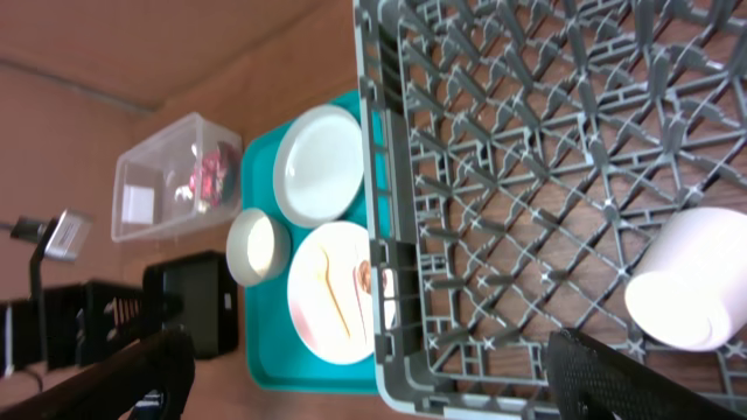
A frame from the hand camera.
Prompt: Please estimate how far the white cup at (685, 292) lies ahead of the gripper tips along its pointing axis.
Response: 4.6 in

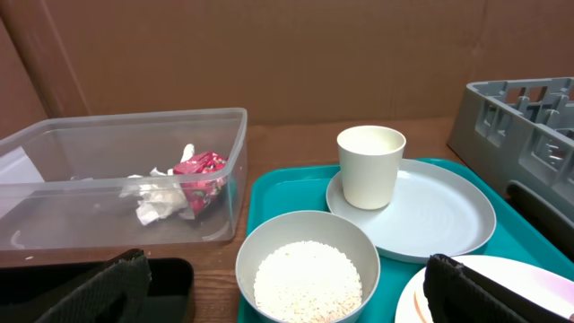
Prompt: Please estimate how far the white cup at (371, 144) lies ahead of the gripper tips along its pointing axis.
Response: 10.3 in

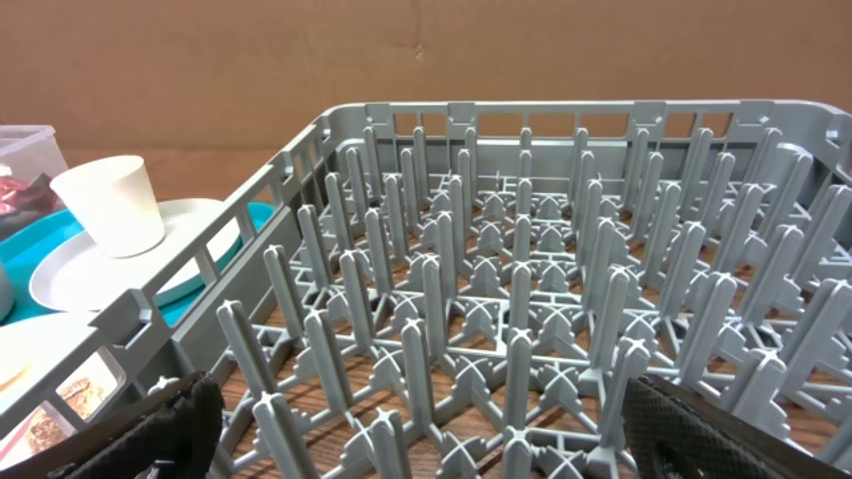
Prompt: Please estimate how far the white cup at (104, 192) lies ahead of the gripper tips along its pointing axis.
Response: 11.7 in

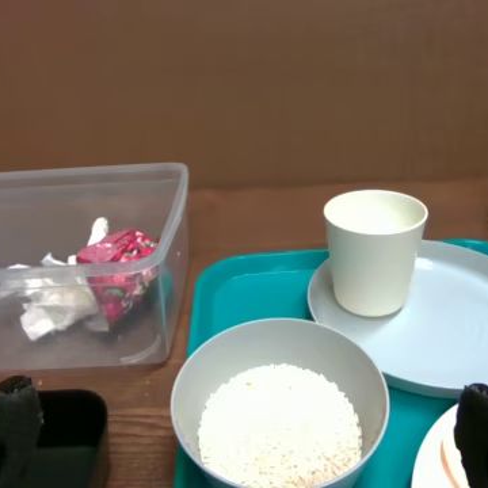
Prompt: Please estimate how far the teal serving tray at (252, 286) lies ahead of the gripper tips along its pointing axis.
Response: 11.0 in

